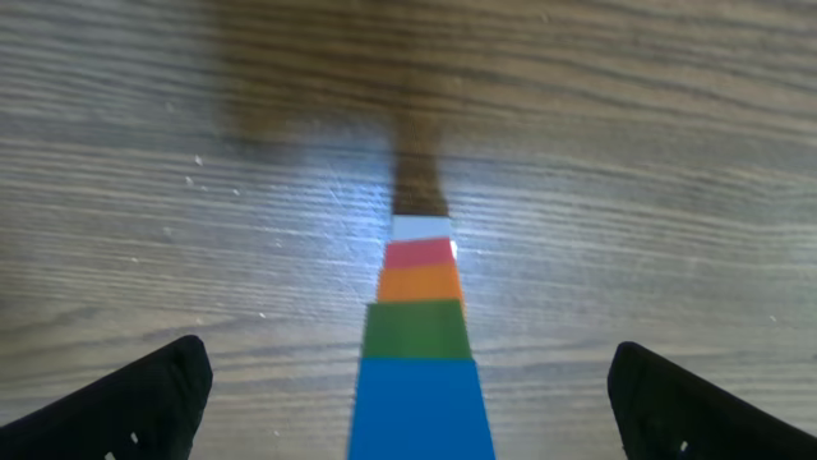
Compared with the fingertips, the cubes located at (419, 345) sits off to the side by 0.2 cm right.
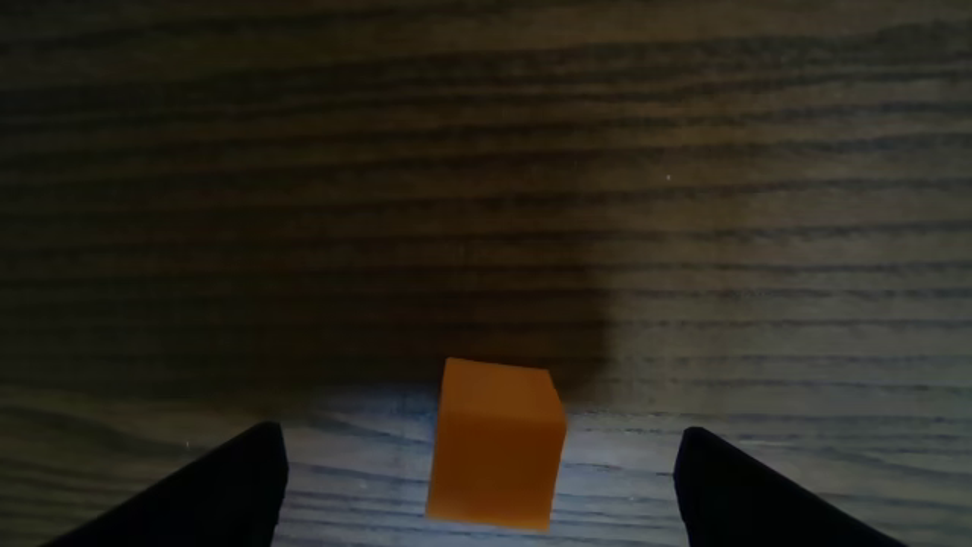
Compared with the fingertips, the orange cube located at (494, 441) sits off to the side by 0.3 cm right.
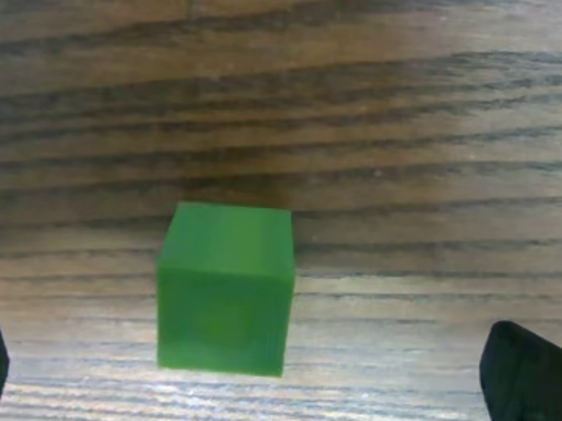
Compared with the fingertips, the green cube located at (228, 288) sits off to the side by 0.3 cm left.
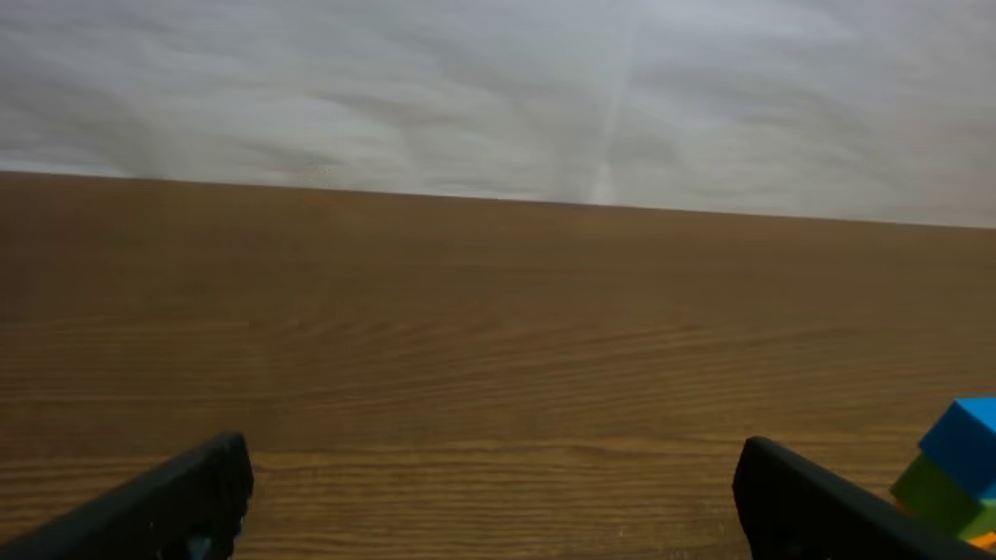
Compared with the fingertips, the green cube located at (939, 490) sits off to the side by 19.2 cm right.
